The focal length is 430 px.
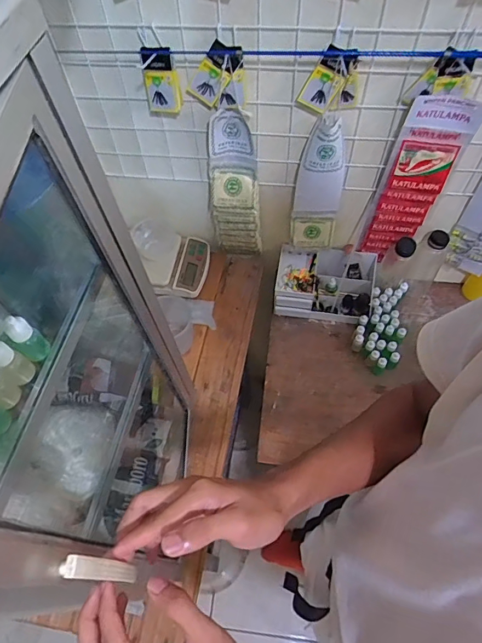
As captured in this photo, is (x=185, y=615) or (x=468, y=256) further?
(x=468, y=256)

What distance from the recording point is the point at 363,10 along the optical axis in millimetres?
597

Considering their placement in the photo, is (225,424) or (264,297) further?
(264,297)

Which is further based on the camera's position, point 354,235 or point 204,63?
point 354,235

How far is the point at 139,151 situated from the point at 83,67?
0.170m

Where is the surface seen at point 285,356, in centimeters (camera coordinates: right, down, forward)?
(10.2, 7.9, 97.5)

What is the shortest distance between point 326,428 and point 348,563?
1.458ft

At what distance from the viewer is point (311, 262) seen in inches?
39.49

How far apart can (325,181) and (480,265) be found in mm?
397

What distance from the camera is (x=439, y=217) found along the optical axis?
0.871 m

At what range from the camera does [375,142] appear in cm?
75.4

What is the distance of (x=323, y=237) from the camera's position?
0.942 metres

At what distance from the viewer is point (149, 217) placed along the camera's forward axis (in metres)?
0.967

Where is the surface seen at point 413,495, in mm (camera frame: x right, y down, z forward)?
(151, 153, 376)

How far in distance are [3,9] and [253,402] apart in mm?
1275

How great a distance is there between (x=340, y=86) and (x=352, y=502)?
596 mm

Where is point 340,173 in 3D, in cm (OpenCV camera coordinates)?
(18.5, -27.6, 79.7)

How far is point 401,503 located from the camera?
392mm

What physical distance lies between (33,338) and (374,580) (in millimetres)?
379

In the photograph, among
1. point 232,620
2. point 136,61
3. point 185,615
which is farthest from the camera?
point 232,620

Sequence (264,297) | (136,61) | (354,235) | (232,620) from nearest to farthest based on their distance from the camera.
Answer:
(136,61) < (354,235) < (264,297) < (232,620)

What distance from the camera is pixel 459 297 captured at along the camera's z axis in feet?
3.314

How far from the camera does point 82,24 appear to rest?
2.128 ft
